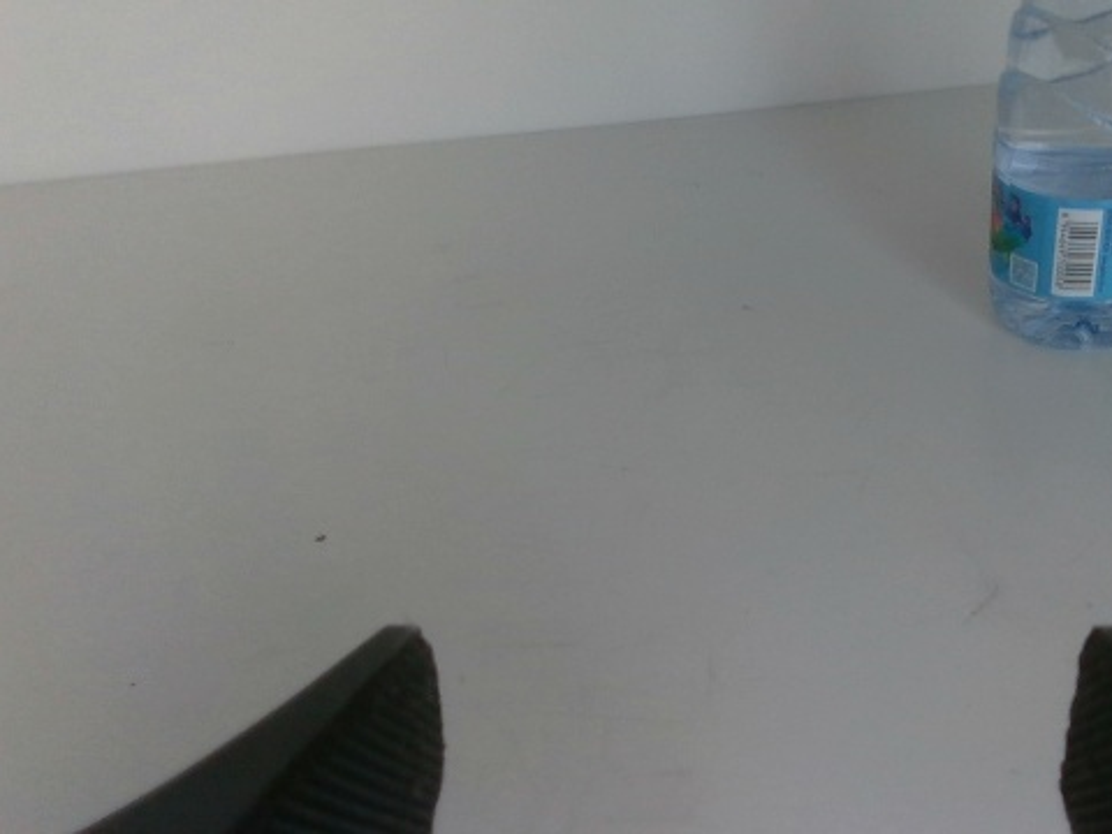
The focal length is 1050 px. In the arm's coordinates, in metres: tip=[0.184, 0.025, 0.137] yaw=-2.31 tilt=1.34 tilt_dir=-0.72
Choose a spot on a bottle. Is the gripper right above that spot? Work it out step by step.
Bottle: at (1101, 89)
Spot straight below the gripper: below the picture
Offset right in the picture ≈ 0.116 m
Offset up in the picture ≈ 0.249 m
Picture right, in the arm's axes = (cos(yaw), sin(yaw)) = (cos(-2.31), sin(-2.31)) = (-0.674, -0.739)
Picture up, in the arm's axes = (-sin(yaw), cos(yaw)) = (0.739, -0.674)
Move = offset right * picture right + offset up * picture up = 0.116 * (-0.674, -0.739) + 0.249 * (0.739, -0.674) = (0.106, -0.254) m
Target = tip + move = (0.184, 0.025) + (0.106, -0.254) = (0.290, -0.229) m
Distance to move = sqrt(0.106^2 + (-0.254)^2) = 0.275 m
Lined up (within 0.02 m)? 0.275 >= 0.02, so no
